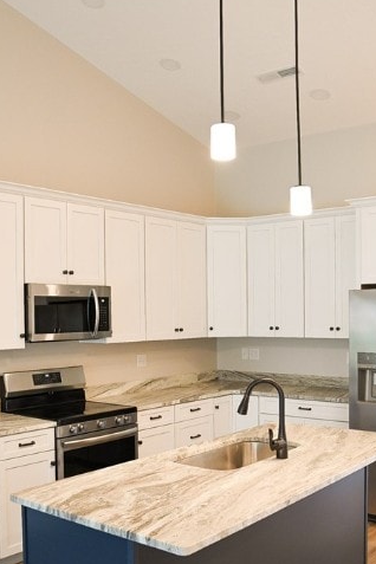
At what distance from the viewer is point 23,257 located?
13.8ft

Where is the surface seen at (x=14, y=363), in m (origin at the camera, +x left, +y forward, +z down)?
(1.25, 4.47, 0.59)

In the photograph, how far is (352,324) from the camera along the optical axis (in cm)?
460

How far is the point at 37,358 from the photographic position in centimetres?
463

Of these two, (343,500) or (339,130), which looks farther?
(339,130)

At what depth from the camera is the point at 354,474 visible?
11.0 feet

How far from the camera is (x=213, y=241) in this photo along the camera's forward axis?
580 cm

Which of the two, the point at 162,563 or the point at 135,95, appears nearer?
the point at 162,563

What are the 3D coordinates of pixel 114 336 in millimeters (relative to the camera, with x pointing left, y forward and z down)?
(578, 4855, 429)

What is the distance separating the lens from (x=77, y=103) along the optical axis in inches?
200

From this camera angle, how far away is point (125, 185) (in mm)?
5489

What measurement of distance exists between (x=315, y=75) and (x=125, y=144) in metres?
1.69

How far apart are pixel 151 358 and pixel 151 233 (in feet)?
3.84

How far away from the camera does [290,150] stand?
5942 mm

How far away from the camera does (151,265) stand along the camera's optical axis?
5220 millimetres

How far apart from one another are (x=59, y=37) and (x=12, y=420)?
114 inches

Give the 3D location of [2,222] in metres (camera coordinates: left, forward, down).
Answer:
(1.20, 4.10, -0.38)

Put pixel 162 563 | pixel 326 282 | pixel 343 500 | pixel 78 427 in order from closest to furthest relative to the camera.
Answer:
pixel 162 563, pixel 343 500, pixel 78 427, pixel 326 282

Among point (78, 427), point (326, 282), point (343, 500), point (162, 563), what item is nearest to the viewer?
point (162, 563)

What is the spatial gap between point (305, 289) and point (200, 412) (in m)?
1.40

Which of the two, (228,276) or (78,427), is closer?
(78,427)

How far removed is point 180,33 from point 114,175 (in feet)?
4.32

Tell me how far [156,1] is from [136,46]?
1.87 feet
